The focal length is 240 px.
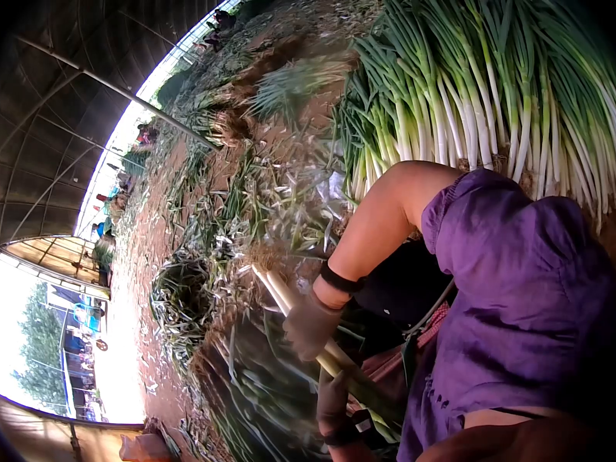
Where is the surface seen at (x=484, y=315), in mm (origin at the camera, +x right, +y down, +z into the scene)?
(177, 85, 178)

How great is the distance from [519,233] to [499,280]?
0.037 meters

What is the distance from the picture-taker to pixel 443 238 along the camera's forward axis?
0.648 feet

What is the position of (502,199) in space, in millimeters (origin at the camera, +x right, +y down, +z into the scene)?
(160, -27, 145)

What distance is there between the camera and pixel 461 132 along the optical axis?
1.966 feet

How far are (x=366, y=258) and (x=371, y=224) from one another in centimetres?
5.1

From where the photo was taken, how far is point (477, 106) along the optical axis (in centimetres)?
50.9

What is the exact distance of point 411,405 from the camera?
299mm

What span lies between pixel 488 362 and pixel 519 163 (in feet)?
2.293

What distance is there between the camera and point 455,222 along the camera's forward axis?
0.179 m

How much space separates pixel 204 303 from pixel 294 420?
1583 millimetres

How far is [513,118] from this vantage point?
1.518 ft

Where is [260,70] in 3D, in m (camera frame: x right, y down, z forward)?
(-0.597, -2.032, 2.453)

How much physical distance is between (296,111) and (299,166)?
27.90 inches

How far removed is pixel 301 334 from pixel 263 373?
460 mm

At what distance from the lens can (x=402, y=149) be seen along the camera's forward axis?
792mm

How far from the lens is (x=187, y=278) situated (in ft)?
6.687

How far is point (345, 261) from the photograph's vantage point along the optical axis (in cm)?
32.5
